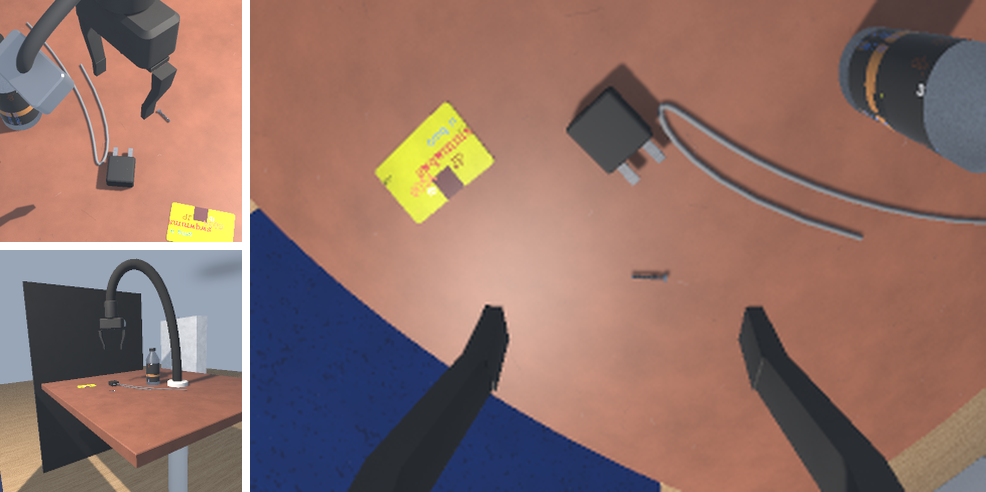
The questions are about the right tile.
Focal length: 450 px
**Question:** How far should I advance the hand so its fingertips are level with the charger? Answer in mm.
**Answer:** around 154 millimetres

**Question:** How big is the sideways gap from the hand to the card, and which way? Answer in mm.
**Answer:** left 136 millimetres

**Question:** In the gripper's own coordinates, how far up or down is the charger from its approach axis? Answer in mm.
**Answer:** up 9 millimetres

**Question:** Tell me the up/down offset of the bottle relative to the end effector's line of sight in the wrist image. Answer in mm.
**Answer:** up 63 millimetres

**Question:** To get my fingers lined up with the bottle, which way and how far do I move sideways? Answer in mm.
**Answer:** right 145 millimetres

